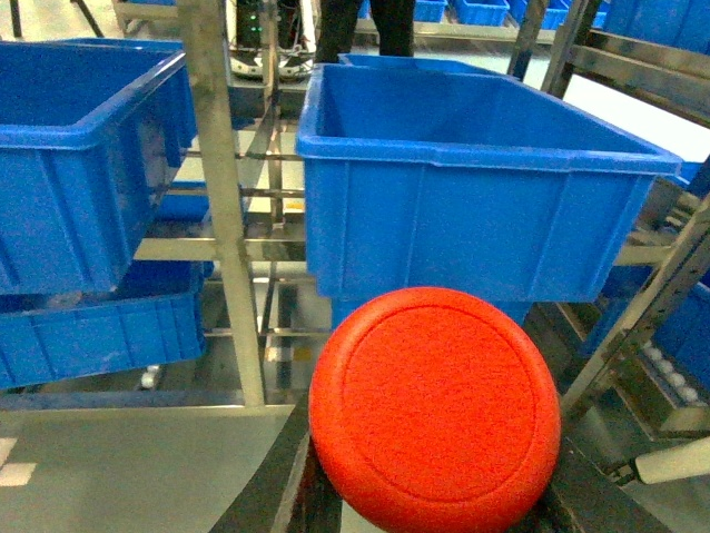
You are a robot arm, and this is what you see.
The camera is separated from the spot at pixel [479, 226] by 42.7 centimetres.
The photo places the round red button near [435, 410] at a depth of 6.5 centimetres.
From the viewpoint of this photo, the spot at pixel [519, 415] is 6.6 centimetres away.
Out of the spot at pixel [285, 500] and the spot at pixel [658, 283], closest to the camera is the spot at pixel [285, 500].
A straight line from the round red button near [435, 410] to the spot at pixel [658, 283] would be 81.2 centimetres long.
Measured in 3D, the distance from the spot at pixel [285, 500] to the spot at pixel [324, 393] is 1.5 centimetres.
